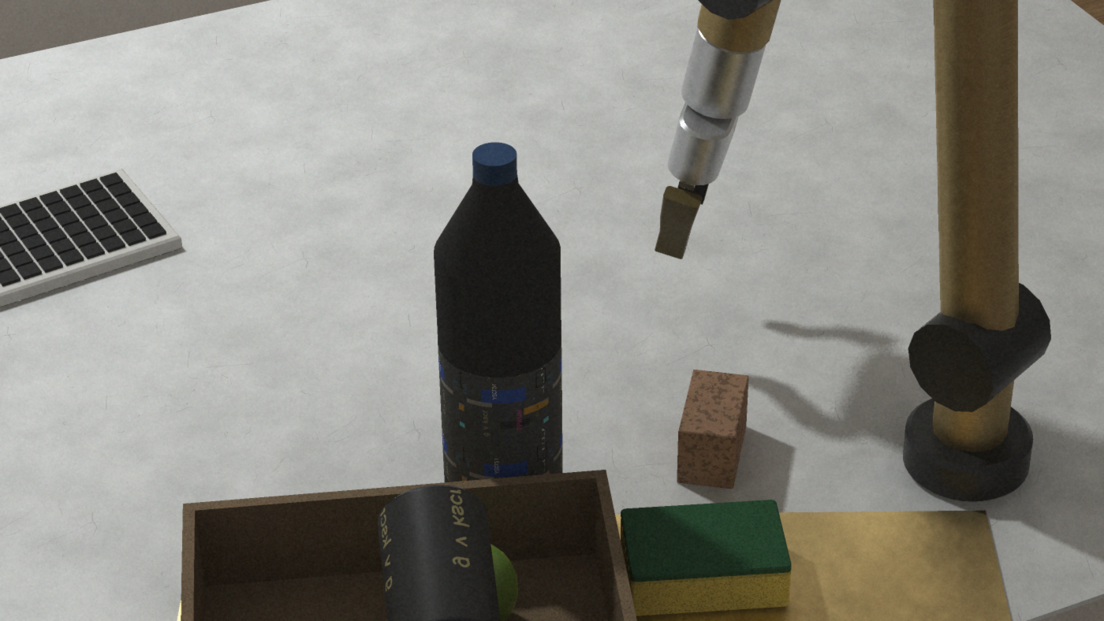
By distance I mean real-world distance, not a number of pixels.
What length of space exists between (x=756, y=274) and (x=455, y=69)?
0.440 m

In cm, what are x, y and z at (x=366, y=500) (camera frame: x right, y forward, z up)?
(-13.1, 167.7, -13.4)

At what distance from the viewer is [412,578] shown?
5.053ft

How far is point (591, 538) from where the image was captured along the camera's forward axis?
5.651 feet

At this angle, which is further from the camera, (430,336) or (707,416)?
(430,336)

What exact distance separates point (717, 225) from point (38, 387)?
60.1 cm

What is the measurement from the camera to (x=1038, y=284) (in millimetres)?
2007

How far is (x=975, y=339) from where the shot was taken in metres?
1.701

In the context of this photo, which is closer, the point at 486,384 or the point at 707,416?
the point at 486,384

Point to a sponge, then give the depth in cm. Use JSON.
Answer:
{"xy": [706, 557], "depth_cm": 167.3}

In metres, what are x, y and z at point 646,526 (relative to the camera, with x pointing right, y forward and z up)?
(0.067, 1.700, -0.154)

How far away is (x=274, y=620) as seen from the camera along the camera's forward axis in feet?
5.505

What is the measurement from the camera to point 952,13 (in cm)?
159.0

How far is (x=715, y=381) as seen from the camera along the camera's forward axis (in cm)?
182.1

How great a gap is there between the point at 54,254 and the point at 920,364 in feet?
2.484

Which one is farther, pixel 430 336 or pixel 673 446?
pixel 430 336

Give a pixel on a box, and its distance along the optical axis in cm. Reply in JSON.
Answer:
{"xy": [712, 429], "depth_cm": 177.4}

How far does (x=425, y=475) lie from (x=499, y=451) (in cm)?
13.6

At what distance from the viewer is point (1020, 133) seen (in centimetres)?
220.2
